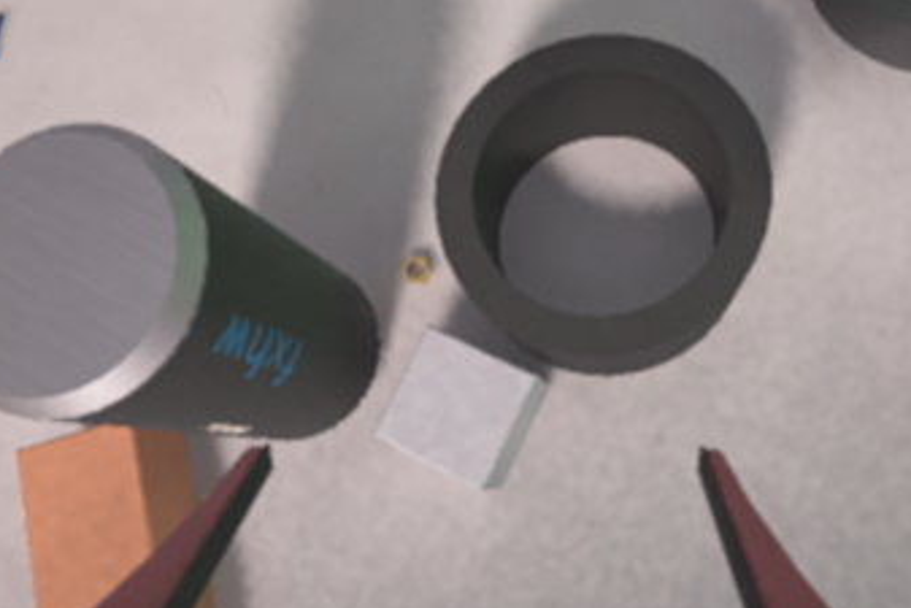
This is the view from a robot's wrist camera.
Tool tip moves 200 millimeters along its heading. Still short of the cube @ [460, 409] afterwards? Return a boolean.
False
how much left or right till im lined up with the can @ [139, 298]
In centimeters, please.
Around 7.2 centimeters left.
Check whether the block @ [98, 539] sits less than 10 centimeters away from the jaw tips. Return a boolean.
False
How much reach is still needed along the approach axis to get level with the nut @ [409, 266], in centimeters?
Something like 14.7 centimeters.
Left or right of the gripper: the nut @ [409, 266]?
Easy: left.
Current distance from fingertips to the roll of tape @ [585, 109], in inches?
6.2 inches, roughly.
